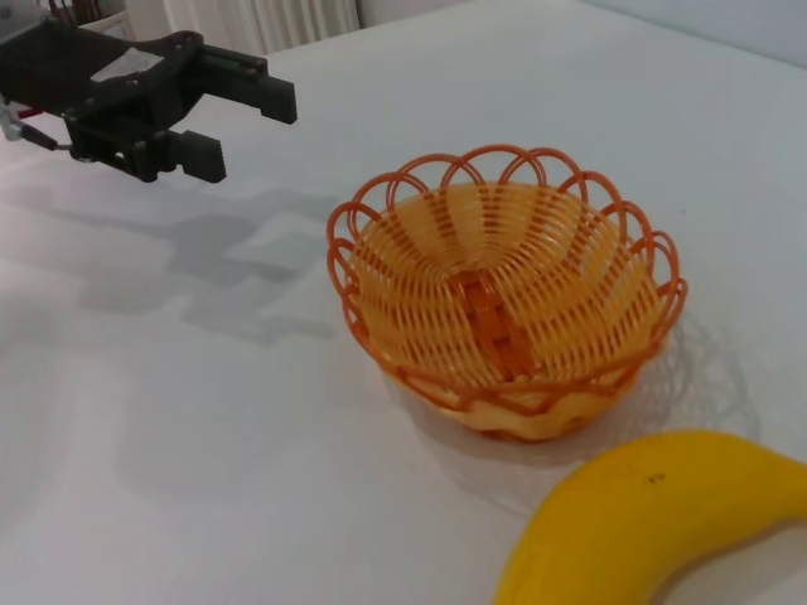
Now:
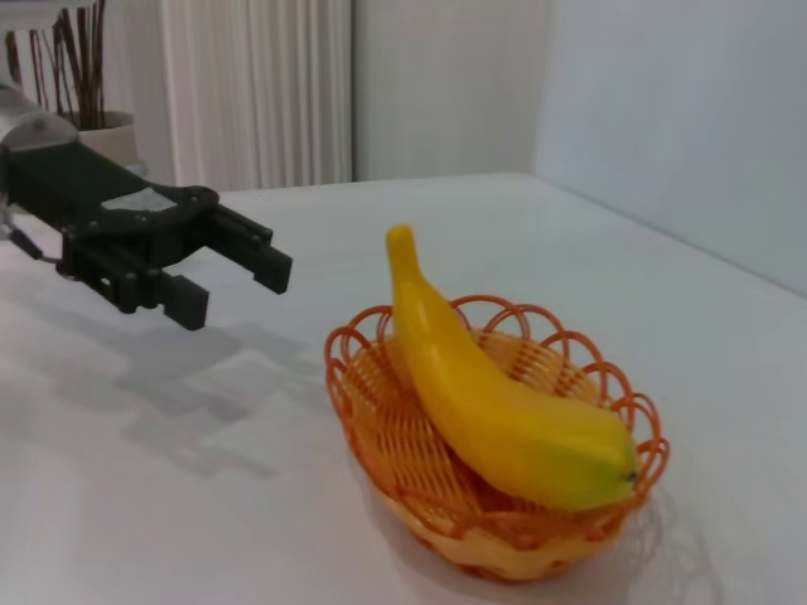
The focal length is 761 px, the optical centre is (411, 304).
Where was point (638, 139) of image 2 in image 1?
out of view
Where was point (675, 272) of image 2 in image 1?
[705, 78]
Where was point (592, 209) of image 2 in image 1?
[611, 21]
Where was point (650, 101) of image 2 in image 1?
out of view
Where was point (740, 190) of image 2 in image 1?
out of view
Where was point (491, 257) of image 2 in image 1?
[505, 96]
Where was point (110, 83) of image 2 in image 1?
out of view
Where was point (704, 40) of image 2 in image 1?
out of view
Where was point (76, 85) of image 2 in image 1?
out of view
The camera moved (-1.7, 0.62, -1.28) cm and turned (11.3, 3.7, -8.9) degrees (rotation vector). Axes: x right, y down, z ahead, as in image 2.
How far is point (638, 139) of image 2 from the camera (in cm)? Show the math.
Match in image 1: out of view, so can't triangulate
Estimated depth ≈ 70.6 cm
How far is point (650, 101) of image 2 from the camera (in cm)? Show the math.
Match in image 1: out of view, so can't triangulate
Estimated depth ≈ 68.8 cm
